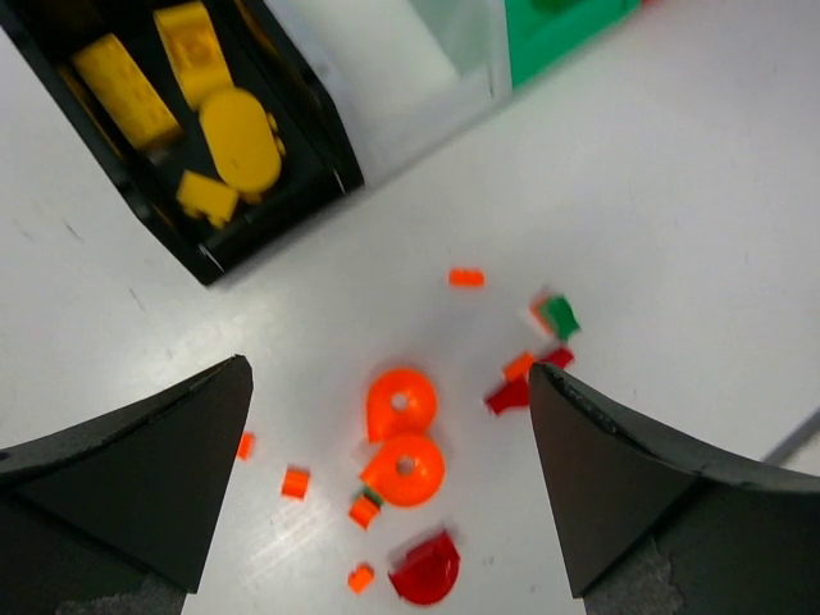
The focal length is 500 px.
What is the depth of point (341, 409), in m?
0.344
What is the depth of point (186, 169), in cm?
32.8
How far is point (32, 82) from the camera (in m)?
0.319
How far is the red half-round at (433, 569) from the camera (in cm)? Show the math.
Physical size ≈ 4.6 cm
Endpoints: (397, 591), (458, 556)
Size in the image = √((458 - 397)² + (591 - 556)²) = 70 px
Depth = focal length × physical size / size in the image = 500 × 4.6 / 70 = 32.9 cm
